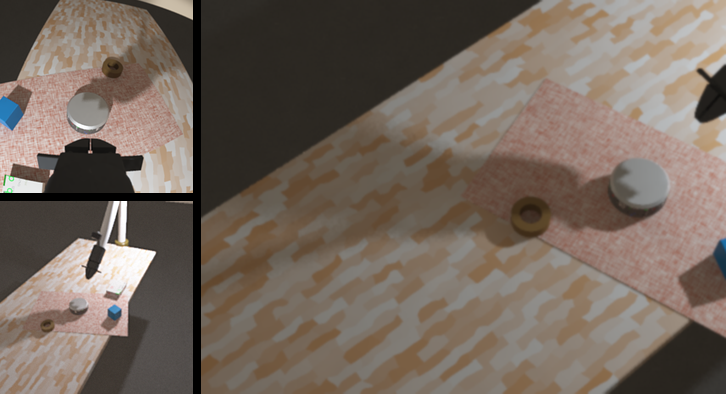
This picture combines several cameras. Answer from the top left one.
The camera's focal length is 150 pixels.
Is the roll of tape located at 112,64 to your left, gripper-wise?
no
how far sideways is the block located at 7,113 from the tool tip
left: 155 millimeters
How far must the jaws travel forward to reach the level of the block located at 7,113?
71 millimeters
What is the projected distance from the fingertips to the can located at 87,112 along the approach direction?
107 millimeters
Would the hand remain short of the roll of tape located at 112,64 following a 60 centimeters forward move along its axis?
no
